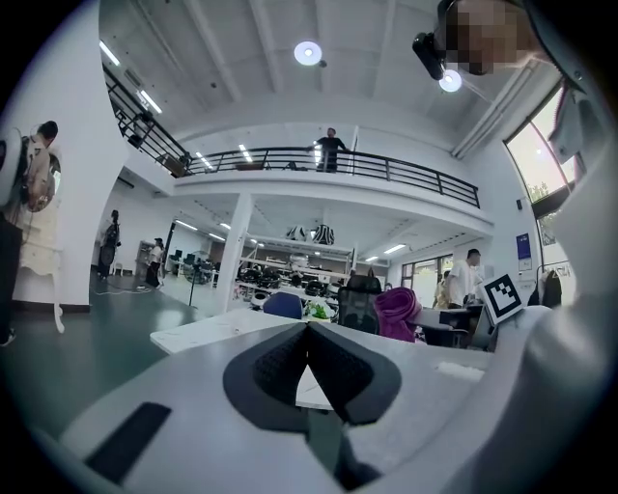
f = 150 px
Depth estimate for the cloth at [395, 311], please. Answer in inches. Depth: 8.1 in.
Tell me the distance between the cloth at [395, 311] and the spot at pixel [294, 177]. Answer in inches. Somewhere around 103.1 in.
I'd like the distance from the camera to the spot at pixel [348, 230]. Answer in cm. Around 435.4 cm.
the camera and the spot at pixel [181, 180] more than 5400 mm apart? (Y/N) N
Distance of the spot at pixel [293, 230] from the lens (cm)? 250.5 cm, roughly.
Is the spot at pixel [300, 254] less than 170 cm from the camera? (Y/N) N
